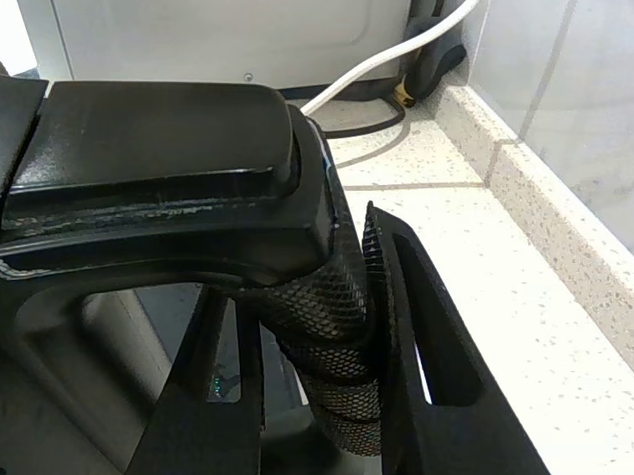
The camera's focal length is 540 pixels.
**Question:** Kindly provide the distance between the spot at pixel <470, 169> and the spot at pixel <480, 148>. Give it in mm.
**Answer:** About 21 mm

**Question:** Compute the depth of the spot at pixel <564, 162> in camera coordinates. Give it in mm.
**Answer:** About 399 mm

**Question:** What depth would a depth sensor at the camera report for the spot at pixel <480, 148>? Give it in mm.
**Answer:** About 478 mm

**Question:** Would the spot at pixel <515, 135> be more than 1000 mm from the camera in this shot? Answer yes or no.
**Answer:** No

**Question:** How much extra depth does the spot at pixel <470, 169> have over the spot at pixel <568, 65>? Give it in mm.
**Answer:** About 109 mm

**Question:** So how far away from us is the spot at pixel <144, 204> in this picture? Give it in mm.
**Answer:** About 79 mm

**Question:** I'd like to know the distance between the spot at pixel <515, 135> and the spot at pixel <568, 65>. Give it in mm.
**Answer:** About 78 mm

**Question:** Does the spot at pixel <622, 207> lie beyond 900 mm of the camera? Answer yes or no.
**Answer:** No

